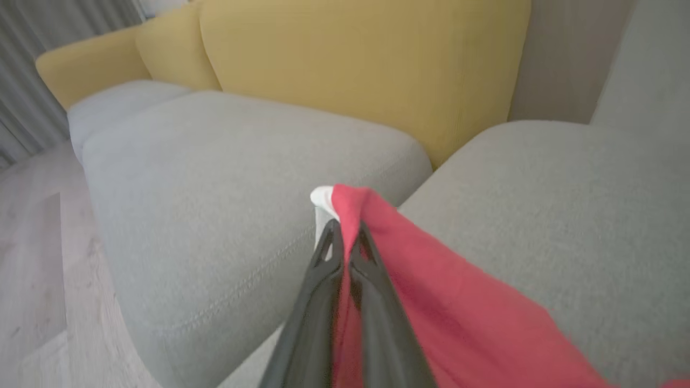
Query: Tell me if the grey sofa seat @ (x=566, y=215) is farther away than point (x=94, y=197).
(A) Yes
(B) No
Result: (B)
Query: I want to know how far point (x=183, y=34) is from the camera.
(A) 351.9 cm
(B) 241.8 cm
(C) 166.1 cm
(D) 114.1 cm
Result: (D)
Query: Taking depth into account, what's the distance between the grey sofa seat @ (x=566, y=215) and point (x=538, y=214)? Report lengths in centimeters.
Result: 2.4 cm.
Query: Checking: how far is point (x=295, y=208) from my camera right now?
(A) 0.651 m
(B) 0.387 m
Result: (B)
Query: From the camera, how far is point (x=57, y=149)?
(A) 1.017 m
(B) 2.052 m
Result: (B)
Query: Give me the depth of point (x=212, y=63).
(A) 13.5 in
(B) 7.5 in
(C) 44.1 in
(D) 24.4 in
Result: (C)
